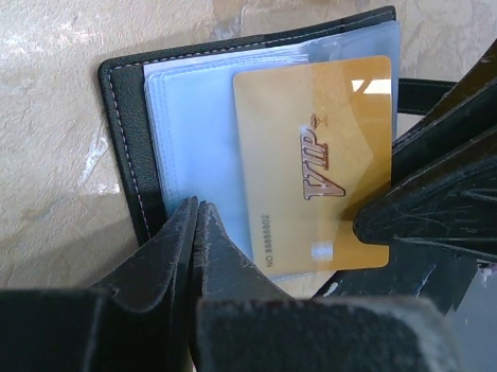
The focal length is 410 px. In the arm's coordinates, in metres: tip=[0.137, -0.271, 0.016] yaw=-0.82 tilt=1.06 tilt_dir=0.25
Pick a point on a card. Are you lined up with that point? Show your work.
Card: pixel (313, 121)
Where the gripper would land, going straight down: (183, 209)
Offset right in the image ≈ 0.023 m
Offset up in the image ≈ 0.032 m
Image right, in the arm's axes = (cos(yaw), sin(yaw)) = (cos(-0.82), sin(-0.82)) = (0.682, -0.731)
Image up, in the arm's axes = (-sin(yaw), cos(yaw)) = (0.731, 0.682)
Move = offset right × image right + offset up × image up = 0.023 × (0.682, -0.731) + 0.032 × (0.731, 0.682) = (0.039, 0.005) m
New position = tip + move = (0.137, -0.271) + (0.039, 0.005) = (0.176, -0.266) m
Length of the move = √(0.039² + 0.005²) = 0.039 m
Lined up (within 0.02 m)? 0.039 ≥ 0.02, so no
